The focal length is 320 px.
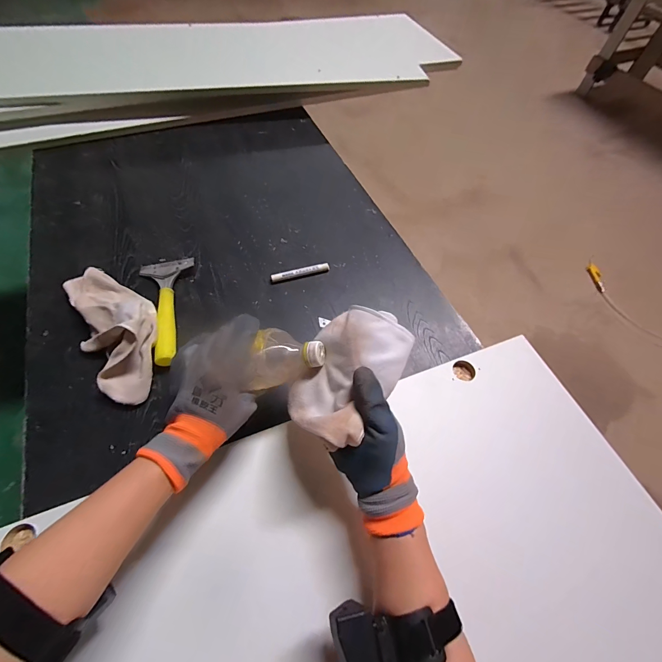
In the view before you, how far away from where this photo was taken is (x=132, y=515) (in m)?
0.265

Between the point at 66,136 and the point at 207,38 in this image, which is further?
the point at 207,38

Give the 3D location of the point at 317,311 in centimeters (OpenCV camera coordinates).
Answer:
(-2.3, -3.4, 56.2)

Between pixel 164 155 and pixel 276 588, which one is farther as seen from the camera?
pixel 164 155

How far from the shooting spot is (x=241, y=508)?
38.6 cm

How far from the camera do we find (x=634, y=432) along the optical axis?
1661 mm

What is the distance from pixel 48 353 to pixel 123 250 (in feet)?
0.736

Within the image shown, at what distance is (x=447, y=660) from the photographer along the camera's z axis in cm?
25.7

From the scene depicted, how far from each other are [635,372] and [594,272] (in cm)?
57.2

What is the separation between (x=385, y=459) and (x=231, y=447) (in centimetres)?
21.7

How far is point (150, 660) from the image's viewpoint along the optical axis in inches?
12.43

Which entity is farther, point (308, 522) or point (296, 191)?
point (296, 191)

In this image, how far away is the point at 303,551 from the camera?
1.216ft

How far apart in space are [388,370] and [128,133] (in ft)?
3.079

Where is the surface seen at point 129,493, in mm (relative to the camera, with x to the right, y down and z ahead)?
(-170, 137, 271)

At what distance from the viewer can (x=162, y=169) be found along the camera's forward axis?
74.2 centimetres

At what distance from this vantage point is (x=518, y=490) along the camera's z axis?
554mm

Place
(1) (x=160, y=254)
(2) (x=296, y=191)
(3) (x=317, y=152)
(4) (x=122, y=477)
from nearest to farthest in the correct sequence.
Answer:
(4) (x=122, y=477)
(1) (x=160, y=254)
(2) (x=296, y=191)
(3) (x=317, y=152)

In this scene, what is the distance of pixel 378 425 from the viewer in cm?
31.1

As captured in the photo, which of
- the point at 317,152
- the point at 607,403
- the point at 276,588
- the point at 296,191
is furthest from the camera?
the point at 607,403

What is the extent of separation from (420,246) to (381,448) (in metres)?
1.555

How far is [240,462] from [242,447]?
20mm

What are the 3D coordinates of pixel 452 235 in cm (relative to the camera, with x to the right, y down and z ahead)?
(66.0, -51.9, 174.6)
